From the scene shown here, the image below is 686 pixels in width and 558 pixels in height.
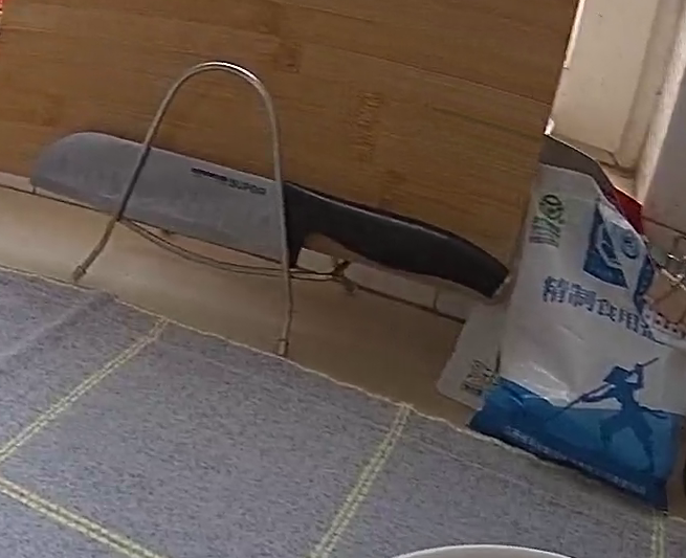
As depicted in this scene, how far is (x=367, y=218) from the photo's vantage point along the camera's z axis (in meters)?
0.419

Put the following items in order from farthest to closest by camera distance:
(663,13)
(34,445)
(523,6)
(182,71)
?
(663,13)
(182,71)
(523,6)
(34,445)

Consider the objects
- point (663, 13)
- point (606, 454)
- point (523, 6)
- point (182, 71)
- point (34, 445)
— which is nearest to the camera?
point (34, 445)

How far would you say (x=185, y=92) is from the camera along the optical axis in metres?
0.451

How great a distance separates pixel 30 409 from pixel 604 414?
0.283m

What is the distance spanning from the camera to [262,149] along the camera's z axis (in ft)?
1.447

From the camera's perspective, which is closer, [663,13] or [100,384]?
[100,384]

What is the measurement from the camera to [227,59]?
44.8 centimetres

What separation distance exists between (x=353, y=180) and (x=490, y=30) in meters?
0.116

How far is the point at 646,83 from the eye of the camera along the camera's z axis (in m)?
0.518

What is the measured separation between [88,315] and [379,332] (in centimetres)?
17.6

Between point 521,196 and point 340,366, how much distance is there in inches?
5.45

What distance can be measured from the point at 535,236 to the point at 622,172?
0.161 m

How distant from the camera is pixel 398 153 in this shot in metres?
0.433

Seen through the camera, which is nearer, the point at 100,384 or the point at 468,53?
the point at 100,384

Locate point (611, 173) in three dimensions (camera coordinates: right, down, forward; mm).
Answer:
(190, -80, 533)

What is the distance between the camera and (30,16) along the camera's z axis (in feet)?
1.553

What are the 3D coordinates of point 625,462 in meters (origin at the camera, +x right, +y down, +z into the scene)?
(0.143, 0.086, 0.367)

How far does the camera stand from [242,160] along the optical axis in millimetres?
445

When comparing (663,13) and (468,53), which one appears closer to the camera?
(468,53)

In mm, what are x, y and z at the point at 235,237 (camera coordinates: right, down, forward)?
(-62, -25, 451)

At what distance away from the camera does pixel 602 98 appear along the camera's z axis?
53.5cm

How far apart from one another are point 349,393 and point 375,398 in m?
0.014
